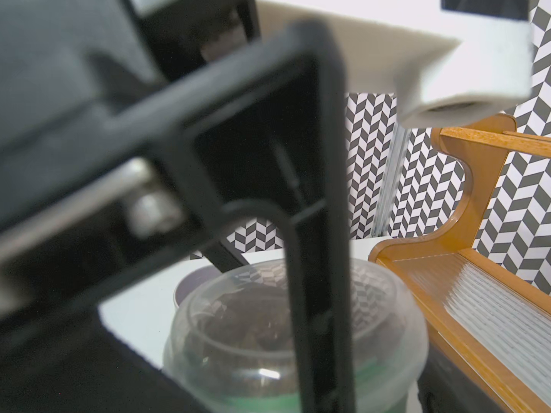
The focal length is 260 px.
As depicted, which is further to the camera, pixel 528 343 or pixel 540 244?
pixel 540 244

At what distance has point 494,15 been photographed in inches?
2.63

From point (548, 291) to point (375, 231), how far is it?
38.8cm

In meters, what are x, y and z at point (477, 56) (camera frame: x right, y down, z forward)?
(0.054, -0.038, 0.067)

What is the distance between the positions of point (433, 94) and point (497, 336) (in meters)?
0.21

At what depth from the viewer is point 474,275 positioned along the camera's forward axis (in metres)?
0.27

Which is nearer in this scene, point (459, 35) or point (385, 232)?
point (459, 35)

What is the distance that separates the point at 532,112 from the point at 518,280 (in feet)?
1.01

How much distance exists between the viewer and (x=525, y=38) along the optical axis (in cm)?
6.7

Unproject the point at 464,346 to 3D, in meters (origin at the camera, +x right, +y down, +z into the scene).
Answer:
(0.131, 0.091, 0.171)

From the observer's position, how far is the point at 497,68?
0.220 ft

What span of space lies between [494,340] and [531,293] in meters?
0.10

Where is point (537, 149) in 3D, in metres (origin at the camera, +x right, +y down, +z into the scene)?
(0.182, -0.037, 0.169)

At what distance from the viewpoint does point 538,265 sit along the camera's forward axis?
394 millimetres

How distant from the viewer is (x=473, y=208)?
0.954 ft

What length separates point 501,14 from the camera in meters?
0.07

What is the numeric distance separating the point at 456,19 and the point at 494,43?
1.2cm

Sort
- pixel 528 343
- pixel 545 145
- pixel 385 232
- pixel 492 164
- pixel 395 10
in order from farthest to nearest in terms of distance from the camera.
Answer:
1. pixel 385 232
2. pixel 492 164
3. pixel 528 343
4. pixel 545 145
5. pixel 395 10

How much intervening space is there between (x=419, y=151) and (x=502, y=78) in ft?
2.04

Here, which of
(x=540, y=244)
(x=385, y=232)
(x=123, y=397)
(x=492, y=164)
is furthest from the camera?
(x=385, y=232)

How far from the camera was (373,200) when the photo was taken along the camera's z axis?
704 mm

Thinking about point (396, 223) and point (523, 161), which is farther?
point (396, 223)

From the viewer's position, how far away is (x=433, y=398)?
0.254 feet
